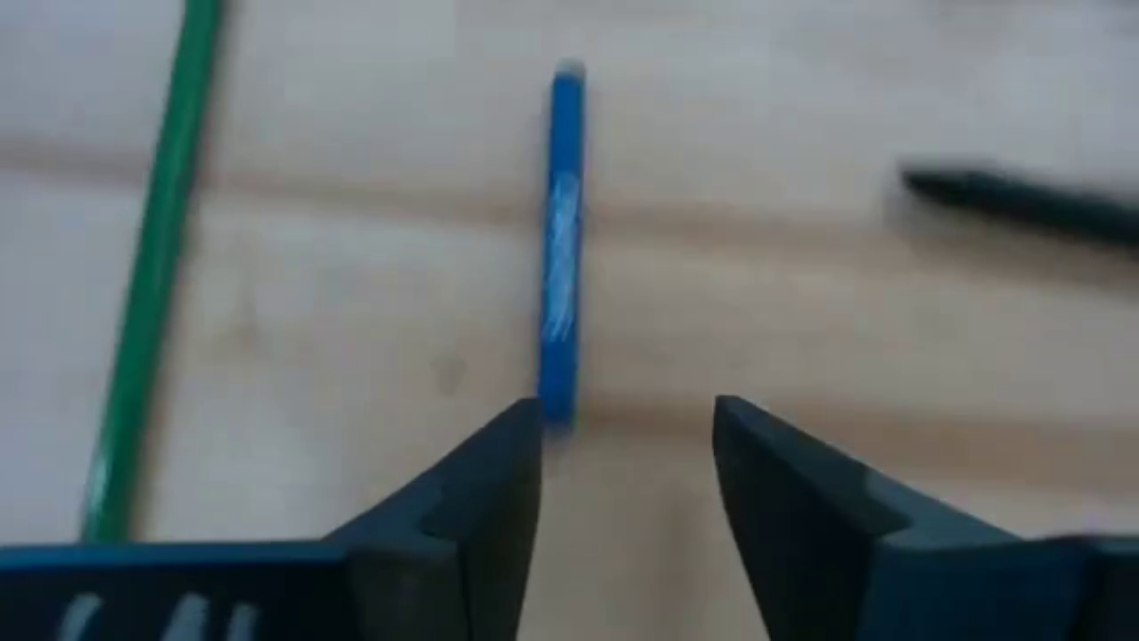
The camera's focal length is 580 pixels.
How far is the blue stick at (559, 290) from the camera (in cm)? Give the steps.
Physical span ≈ 8.5 cm
Edges: (556, 433), (566, 65)
Span in pixels = √((566 − 556)² + (433 − 65)²) = 368 px
Depth = focal length × physical span / span in pixels = 580 × 8.5 / 368 = 13.4 cm
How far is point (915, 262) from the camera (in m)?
0.13
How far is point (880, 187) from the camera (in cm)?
13.1
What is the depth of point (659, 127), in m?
0.14
